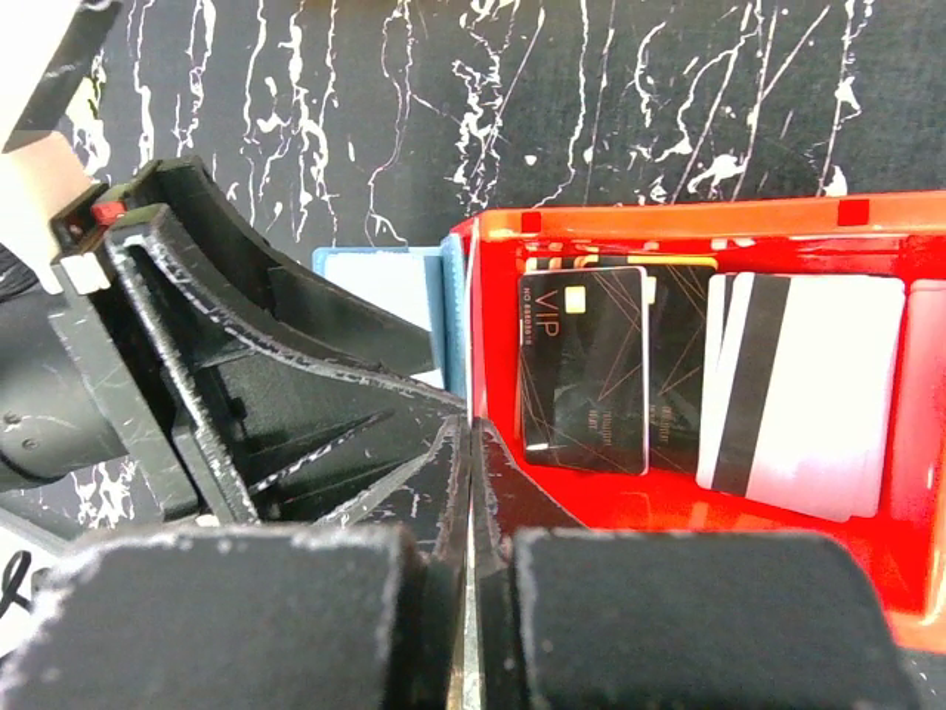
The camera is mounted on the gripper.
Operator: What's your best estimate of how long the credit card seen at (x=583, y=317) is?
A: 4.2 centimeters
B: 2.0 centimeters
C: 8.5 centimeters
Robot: C
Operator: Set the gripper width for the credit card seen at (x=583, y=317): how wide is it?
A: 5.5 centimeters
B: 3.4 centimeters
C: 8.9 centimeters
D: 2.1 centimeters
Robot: A
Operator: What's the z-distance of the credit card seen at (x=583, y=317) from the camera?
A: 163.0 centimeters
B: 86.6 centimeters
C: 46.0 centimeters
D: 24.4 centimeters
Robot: D
